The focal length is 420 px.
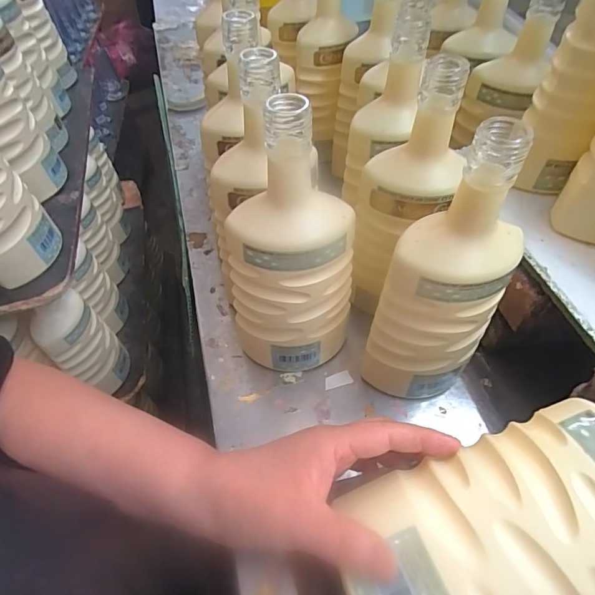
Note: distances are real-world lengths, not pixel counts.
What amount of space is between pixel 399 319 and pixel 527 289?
4.93 inches

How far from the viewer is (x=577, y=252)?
364 millimetres

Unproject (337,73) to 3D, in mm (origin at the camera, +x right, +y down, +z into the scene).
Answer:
(53, -297, 556)

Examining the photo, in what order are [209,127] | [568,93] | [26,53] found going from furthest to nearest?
[26,53] → [209,127] → [568,93]

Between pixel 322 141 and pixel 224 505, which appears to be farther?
pixel 322 141

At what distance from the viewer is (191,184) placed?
627 millimetres

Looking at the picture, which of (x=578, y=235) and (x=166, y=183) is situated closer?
(x=578, y=235)

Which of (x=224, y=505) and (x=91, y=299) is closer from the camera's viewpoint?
(x=224, y=505)

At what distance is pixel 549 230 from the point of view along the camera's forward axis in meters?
0.381

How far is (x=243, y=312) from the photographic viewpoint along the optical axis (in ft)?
1.264

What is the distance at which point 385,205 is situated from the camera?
36.7 cm

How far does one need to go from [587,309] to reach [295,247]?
0.762 ft

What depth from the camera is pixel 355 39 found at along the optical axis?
0.522 metres

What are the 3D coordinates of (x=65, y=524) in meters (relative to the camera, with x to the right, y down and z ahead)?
(-0.130, 0.128, 0.235)

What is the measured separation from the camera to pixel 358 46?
1.716 feet

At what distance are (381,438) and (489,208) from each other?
157mm

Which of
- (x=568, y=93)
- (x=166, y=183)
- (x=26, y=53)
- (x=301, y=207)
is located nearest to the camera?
(x=301, y=207)

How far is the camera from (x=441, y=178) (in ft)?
1.112

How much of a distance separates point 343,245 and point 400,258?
4.9 cm

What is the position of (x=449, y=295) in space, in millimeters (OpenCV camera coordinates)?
(106, -2, 291)

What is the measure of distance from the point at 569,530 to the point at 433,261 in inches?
6.50

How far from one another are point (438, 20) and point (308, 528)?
60.7cm

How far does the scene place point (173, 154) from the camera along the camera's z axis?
662mm
